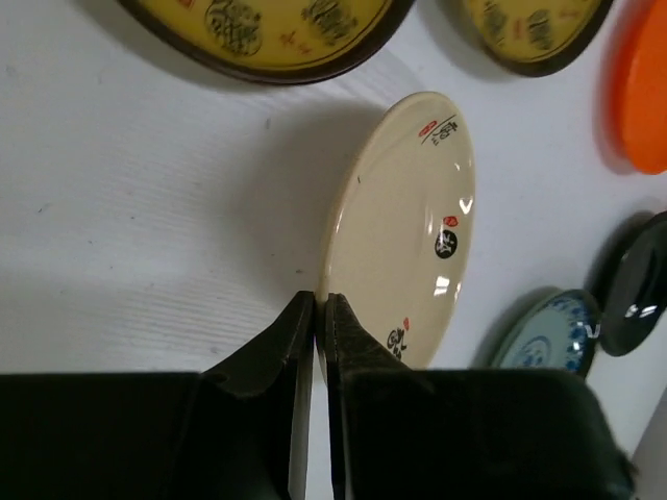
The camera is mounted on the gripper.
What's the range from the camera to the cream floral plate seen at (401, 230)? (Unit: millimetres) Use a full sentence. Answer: Along the camera's viewing axis, the cream floral plate seen at (401, 230) is 200 mm out.
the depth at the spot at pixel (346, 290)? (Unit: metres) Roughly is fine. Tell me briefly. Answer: The depth of the spot at pixel (346, 290) is 0.18 m.
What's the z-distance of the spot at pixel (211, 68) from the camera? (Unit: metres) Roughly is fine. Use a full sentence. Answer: The range from the camera to the spot at pixel (211, 68) is 0.15 m.
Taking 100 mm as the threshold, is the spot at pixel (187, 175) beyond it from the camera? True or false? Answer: true
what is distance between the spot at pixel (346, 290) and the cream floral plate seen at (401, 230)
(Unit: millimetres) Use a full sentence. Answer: The distance of the spot at pixel (346, 290) from the cream floral plate seen at (401, 230) is about 43 mm.
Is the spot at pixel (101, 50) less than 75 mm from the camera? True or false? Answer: false
